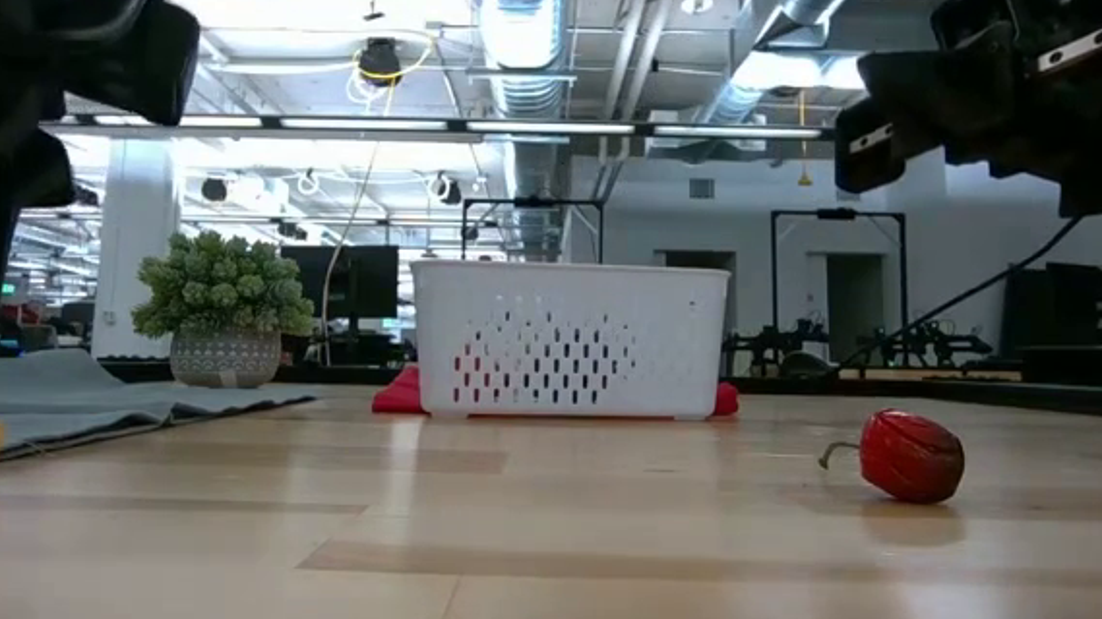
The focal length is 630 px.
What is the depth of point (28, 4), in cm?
22.1
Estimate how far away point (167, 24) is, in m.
0.248
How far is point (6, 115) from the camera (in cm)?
20.6
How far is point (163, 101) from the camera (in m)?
0.268
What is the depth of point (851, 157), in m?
0.456
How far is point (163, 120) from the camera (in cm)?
28.1
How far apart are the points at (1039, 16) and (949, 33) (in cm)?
4.8
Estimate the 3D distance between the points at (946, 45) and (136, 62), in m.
0.459
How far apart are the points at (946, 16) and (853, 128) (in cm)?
8.7
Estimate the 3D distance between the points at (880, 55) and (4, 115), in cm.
39.4
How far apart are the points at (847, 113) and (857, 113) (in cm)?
0.6
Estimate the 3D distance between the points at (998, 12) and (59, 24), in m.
0.482
